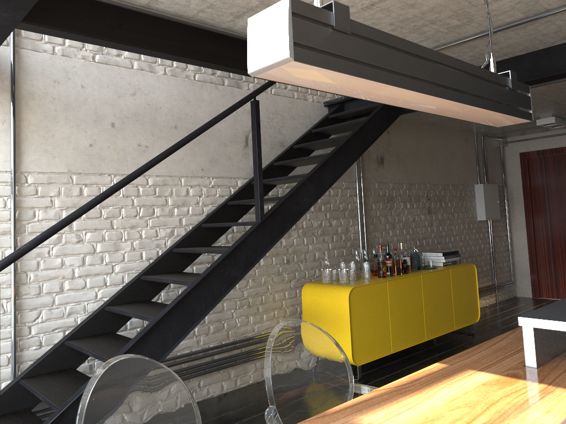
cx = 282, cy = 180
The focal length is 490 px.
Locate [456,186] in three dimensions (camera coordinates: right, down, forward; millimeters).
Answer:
(2365, 83, 6654)

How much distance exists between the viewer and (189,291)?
107 inches

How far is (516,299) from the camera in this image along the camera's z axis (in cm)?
732

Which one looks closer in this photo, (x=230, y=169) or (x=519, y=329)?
(x=519, y=329)

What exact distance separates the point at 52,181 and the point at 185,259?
1.03 meters

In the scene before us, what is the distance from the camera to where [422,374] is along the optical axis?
1.86m

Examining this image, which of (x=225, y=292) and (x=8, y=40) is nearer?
(x=225, y=292)

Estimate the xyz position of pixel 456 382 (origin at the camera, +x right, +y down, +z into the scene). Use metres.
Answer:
(0.62, 0.73, 1.75)

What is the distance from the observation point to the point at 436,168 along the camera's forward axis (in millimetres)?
6343

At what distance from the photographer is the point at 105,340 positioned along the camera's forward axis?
112 inches

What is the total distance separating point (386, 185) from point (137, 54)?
3.14m

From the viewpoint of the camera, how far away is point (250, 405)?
360cm

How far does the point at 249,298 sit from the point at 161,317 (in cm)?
163

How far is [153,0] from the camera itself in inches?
97.0

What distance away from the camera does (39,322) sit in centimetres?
303

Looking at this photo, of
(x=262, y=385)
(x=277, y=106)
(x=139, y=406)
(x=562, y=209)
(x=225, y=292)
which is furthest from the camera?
(x=562, y=209)

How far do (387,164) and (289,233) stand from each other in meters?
1.72

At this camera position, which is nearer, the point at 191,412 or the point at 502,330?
the point at 191,412

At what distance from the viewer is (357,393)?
12.2 feet

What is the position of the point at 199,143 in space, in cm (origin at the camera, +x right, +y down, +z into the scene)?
(-67, -30, 393)

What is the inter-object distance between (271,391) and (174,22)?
76.6 inches

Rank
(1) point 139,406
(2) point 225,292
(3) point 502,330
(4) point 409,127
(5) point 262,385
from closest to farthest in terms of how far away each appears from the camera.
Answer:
(1) point 139,406 → (2) point 225,292 → (5) point 262,385 → (3) point 502,330 → (4) point 409,127

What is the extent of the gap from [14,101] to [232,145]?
1689 millimetres
